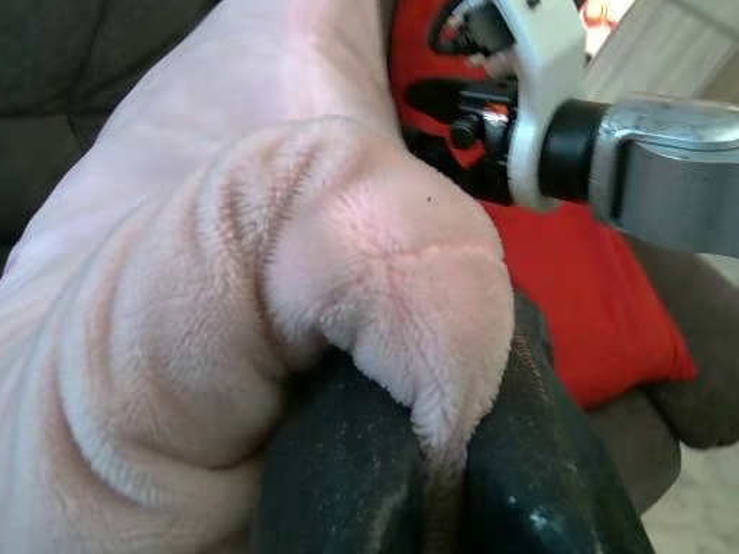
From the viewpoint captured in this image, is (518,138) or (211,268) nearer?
(211,268)

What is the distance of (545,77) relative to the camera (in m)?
0.27

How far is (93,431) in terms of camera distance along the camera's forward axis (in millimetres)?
64

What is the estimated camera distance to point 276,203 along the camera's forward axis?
66 mm

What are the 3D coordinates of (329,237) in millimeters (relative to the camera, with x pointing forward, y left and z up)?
(63, 4, 4)

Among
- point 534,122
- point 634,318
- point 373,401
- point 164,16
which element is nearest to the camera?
point 373,401

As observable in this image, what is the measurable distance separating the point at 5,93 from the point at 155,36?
15.0 cm

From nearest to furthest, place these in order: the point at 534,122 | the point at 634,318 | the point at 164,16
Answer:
the point at 534,122 → the point at 164,16 → the point at 634,318

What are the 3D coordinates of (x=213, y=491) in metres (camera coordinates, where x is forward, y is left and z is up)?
(0.069, 0.019, -0.025)

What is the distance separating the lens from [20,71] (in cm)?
49.7

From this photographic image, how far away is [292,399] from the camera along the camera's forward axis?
0.07m

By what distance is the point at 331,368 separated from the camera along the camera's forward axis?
0.07 metres

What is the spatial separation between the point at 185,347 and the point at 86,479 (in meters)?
0.02

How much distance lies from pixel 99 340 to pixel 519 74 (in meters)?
0.25

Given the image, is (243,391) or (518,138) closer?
(243,391)

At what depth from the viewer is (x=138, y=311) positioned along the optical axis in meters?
0.06

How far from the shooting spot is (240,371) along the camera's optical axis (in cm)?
6.5

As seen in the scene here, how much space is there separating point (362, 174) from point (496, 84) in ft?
0.83

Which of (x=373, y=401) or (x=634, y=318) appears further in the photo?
(x=634, y=318)

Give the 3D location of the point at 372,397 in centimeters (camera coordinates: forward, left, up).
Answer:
(6.1, 0.0, -1.3)

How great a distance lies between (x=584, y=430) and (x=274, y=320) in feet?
0.12

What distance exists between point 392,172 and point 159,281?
0.096 ft

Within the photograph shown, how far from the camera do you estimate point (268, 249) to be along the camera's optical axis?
0.07m
